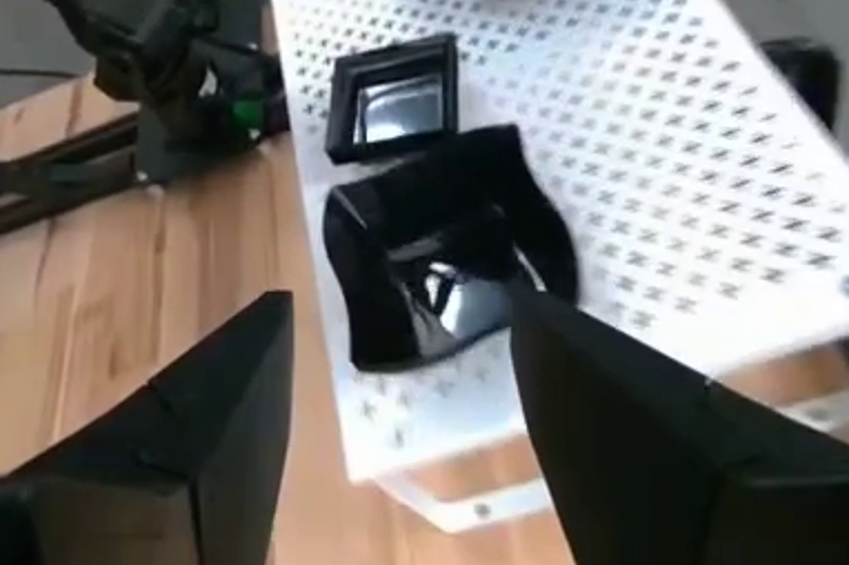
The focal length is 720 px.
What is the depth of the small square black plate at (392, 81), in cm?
35.4
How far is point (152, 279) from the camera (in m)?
0.572
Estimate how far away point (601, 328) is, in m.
0.090
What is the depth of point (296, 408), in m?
0.459
